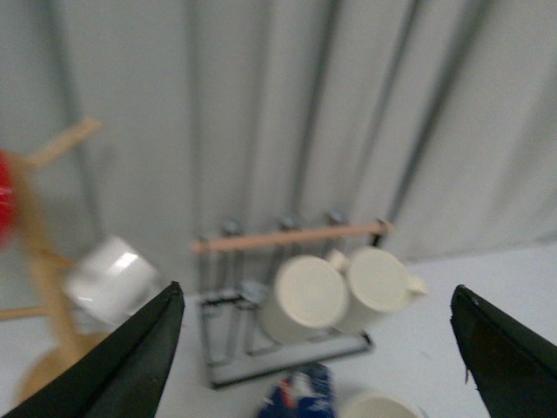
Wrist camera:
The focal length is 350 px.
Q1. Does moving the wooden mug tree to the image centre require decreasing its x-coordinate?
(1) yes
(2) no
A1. (2) no

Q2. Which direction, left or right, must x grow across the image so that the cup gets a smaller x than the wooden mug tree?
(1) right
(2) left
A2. (2) left

